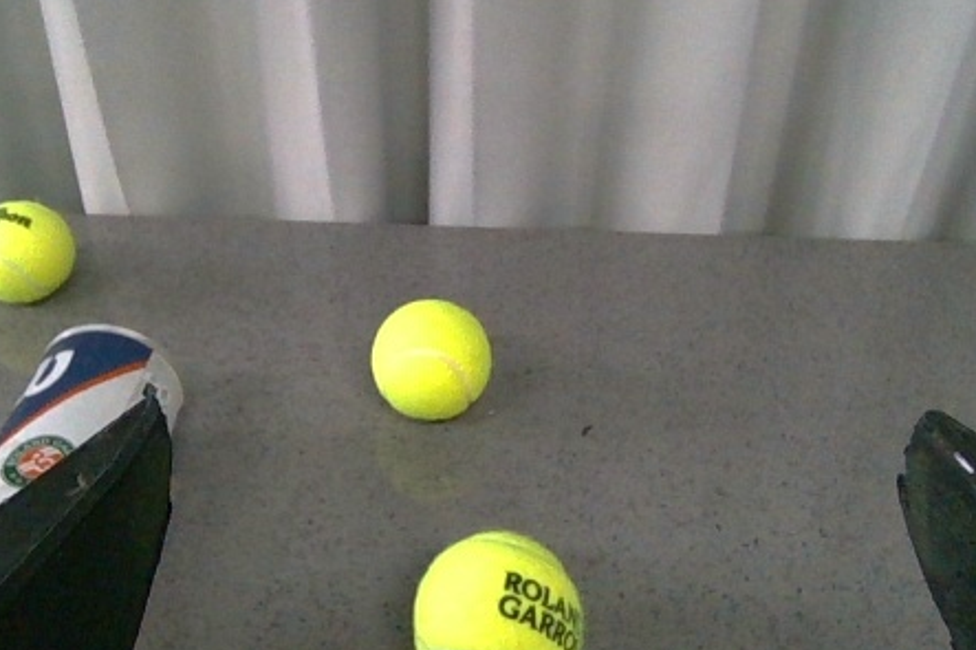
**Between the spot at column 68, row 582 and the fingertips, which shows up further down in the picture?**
In the picture, the spot at column 68, row 582 appears further down.

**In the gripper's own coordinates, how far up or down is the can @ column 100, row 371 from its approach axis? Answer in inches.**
In the tool frame, the vertical correction needed to align with the can @ column 100, row 371 is 8.0 inches down.

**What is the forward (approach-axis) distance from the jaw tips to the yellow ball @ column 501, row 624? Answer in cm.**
Roughly 13.4 centimeters ahead of the tips.

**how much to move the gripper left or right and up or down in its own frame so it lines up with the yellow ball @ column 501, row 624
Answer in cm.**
Aligning the claw with the yellow ball @ column 501, row 624 in gripper coordinates takes 1.0 centimeters to the right and 22.0 centimeters down.

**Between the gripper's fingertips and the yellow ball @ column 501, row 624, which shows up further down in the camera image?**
In the camera image, the yellow ball @ column 501, row 624 appears further down.

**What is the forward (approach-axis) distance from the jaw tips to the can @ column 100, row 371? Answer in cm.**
Roughly 26.0 centimeters ahead of the tips.

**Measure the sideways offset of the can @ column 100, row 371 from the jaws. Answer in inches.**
7.1 inches to the left to line up with the can @ column 100, row 371.

